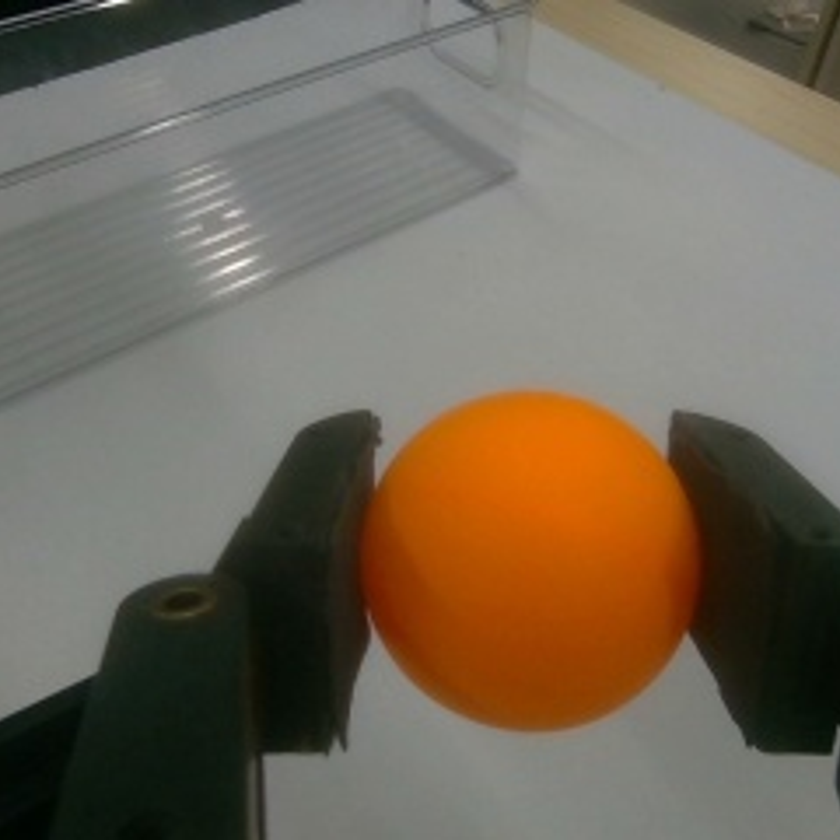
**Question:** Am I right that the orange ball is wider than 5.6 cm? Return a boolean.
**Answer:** False

